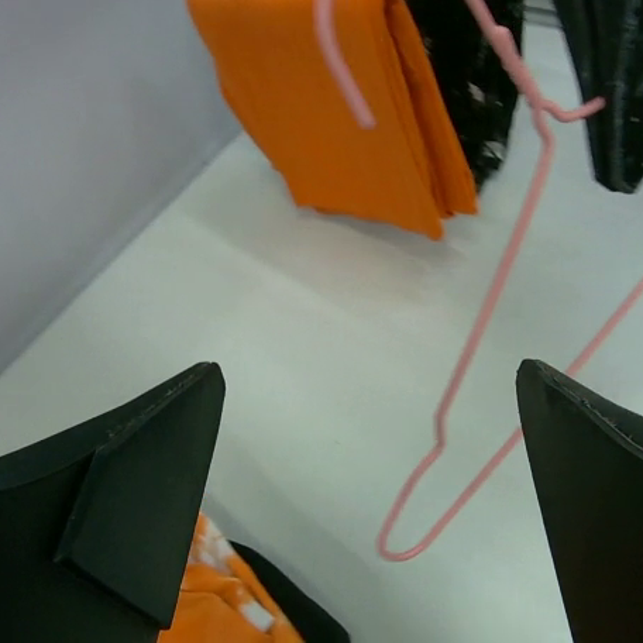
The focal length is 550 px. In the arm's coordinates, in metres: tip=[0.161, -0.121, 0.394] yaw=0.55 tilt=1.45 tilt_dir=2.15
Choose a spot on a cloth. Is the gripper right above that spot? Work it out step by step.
Cloth: at (399, 174)
Going straight down, the gripper lands at: (499, 568)
Offset right in the image ≈ -0.035 m
Offset up in the image ≈ 0.306 m
Image right, in the arm's axes = (cos(yaw), sin(yaw)) = (cos(0.55), sin(0.55)) = (0.853, 0.523)
Image up, in the arm's axes = (-sin(yaw), cos(yaw)) = (-0.523, 0.853)
Move = offset right × image right + offset up × image up = -0.035 × (0.853, 0.523) + 0.306 × (-0.523, 0.853) = (-0.190, 0.243) m
Target = tip + move = (0.161, -0.121) + (-0.190, 0.243) = (-0.029, 0.122) m
Length of the move = √((-0.190)² + 0.243²) = 0.308 m
Lined up (within 0.02 m)? 0.308 ≥ 0.02, so no
